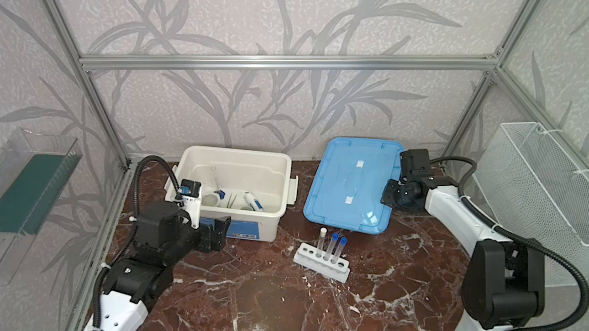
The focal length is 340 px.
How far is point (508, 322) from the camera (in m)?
0.54
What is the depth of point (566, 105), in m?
0.78
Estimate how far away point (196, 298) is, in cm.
91.6
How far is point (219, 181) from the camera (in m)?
1.09
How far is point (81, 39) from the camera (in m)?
0.93
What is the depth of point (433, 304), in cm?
90.7
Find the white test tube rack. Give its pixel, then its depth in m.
(336, 267), 0.924 m
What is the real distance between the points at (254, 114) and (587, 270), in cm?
93.7
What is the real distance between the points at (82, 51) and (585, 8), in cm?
124.2
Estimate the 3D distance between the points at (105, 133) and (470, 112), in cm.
121.9
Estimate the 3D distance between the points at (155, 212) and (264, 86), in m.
0.64
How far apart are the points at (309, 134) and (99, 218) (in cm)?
78.1
